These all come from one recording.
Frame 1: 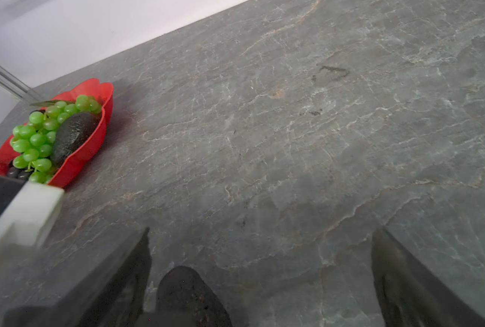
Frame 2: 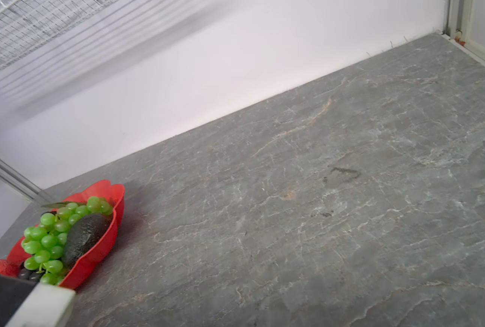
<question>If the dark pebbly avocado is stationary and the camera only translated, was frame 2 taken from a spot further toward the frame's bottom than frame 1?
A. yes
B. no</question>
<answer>B</answer>
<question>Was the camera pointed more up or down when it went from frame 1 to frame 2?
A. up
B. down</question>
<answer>A</answer>
